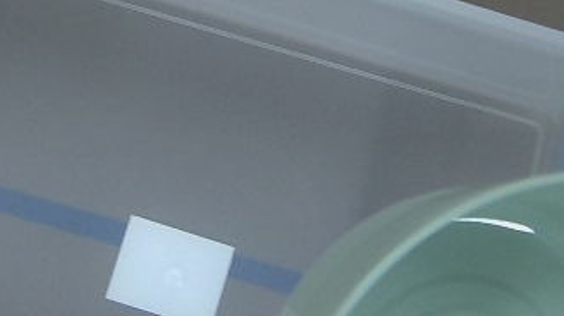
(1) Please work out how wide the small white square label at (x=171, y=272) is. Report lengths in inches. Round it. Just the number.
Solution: 2
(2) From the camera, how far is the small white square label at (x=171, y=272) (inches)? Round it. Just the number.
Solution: 13
